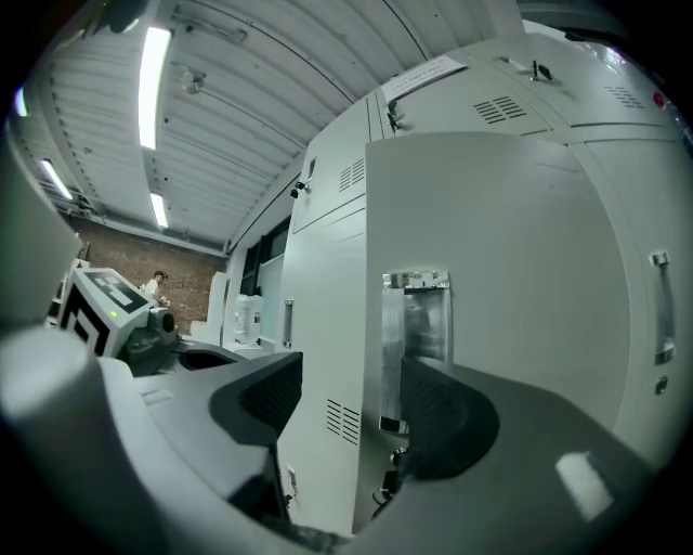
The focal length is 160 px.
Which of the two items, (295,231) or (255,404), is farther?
(295,231)

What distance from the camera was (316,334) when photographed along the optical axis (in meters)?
0.277

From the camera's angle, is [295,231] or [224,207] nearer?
[295,231]

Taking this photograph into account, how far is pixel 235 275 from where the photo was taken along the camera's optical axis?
125.60 inches

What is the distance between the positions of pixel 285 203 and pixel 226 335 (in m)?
2.843

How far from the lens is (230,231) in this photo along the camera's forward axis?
3.265 meters

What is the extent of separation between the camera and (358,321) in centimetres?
22.4

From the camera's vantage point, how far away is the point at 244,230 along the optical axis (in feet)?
9.418

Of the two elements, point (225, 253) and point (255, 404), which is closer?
point (255, 404)

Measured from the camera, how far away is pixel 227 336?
2.803m

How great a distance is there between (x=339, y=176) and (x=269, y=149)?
6.211 ft

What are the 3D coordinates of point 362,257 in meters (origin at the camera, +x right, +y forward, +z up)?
(0.019, 0.244, 0.027)

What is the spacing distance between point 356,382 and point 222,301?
4.090m

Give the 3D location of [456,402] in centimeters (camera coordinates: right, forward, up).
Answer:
(4.4, 5.1, -5.3)

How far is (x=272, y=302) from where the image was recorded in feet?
7.287

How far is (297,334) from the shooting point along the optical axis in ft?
1.038

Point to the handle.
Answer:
(418, 325)

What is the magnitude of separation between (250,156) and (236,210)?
1.366 metres
